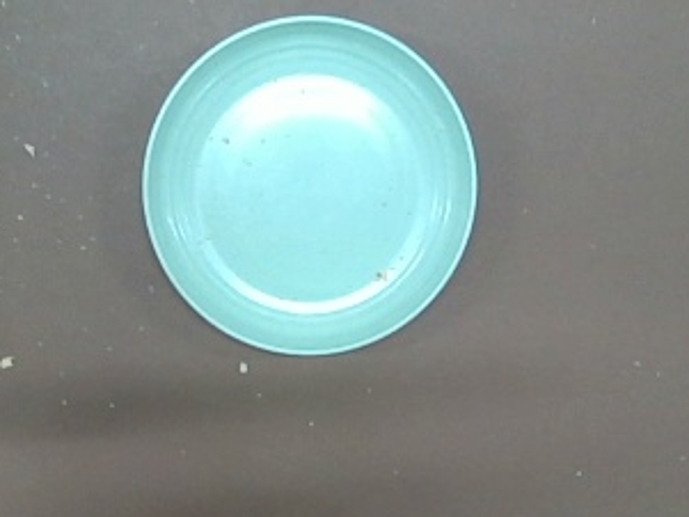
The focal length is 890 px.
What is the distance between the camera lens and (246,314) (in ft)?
1.814

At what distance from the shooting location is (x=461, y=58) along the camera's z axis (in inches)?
22.12

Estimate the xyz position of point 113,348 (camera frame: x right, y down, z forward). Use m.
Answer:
(-0.148, 0.058, 0.558)

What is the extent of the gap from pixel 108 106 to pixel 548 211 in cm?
28.0

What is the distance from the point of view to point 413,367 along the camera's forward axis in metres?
0.579

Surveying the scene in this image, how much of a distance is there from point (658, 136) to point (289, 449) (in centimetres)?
30.6

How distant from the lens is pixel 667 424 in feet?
1.971

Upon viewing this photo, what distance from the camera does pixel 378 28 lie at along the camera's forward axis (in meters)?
0.555

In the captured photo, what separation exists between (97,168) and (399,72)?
0.191 m

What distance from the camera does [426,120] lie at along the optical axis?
0.549 meters

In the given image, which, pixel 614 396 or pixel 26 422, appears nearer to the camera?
pixel 26 422

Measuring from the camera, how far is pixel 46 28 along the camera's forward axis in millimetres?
535

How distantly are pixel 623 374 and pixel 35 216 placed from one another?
0.393 metres

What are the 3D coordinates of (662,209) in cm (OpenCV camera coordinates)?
(20.1, -3.0, 58.4)

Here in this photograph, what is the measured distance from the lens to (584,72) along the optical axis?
0.570m

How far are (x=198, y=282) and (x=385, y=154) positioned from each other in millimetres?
139

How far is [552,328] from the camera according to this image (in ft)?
1.922

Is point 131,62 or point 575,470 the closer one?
point 131,62

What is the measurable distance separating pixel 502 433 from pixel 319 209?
19.3cm

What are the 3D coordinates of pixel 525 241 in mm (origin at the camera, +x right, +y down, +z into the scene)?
(114, -9, 578)

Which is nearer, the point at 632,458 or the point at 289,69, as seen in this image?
the point at 289,69
